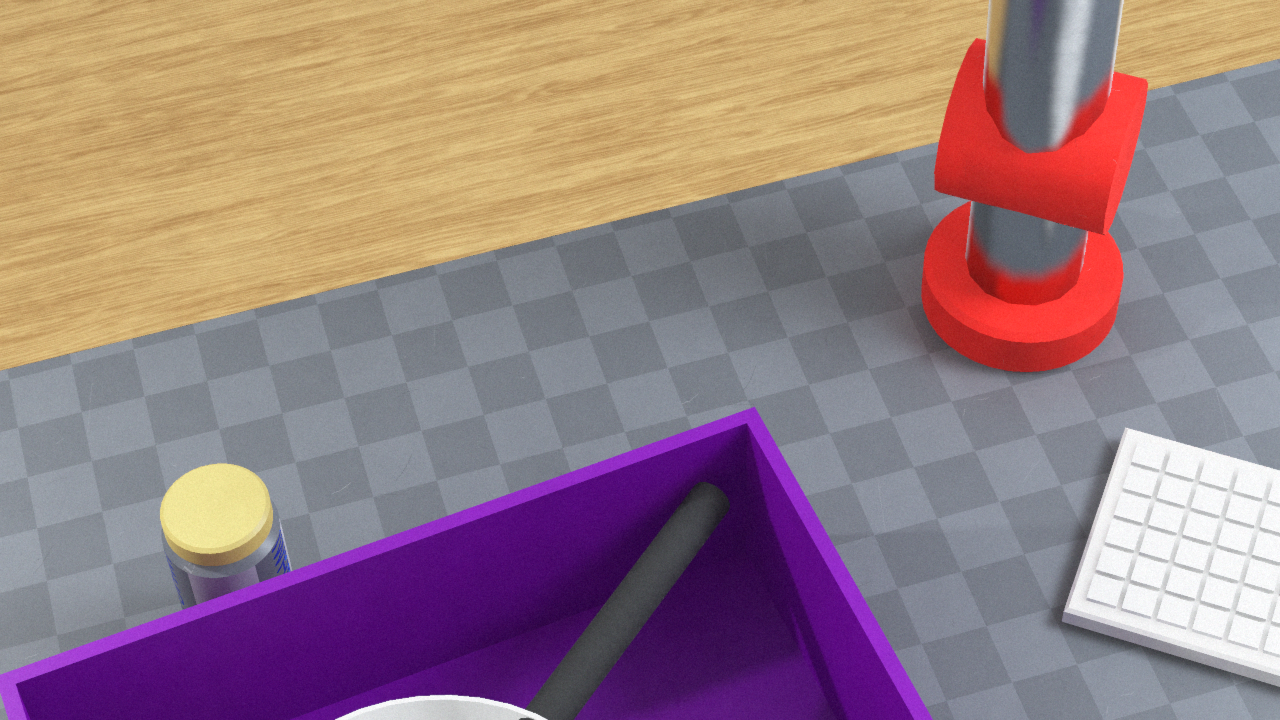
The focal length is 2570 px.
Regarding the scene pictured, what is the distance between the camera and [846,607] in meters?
1.25

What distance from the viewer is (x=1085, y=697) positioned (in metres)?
1.35

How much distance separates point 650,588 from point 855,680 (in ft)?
0.37

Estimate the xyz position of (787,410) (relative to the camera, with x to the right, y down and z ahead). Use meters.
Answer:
(0.084, 0.029, 1.471)

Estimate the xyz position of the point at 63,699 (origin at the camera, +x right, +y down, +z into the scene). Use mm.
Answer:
(-282, 166, 1257)

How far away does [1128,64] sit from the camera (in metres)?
2.64

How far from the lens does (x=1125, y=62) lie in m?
2.65

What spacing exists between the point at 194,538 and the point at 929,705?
39.1cm

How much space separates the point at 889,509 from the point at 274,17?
146.7 centimetres

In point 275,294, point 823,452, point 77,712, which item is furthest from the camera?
point 275,294

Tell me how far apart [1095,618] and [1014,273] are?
0.21 metres

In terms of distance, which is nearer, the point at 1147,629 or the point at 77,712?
the point at 77,712

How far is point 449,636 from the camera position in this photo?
4.437 feet

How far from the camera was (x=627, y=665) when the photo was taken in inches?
53.74

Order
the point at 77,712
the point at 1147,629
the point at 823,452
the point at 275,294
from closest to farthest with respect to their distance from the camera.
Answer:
the point at 77,712 → the point at 1147,629 → the point at 823,452 → the point at 275,294

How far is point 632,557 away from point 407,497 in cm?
14.9

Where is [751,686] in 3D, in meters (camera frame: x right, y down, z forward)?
(0.059, 0.172, 1.355)

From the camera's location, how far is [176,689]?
1.29 meters

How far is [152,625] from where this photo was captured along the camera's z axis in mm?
1250

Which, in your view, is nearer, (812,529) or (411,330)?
(812,529)

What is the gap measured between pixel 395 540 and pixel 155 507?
0.22 m

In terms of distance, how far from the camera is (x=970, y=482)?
1436 mm

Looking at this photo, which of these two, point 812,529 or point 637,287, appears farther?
point 637,287
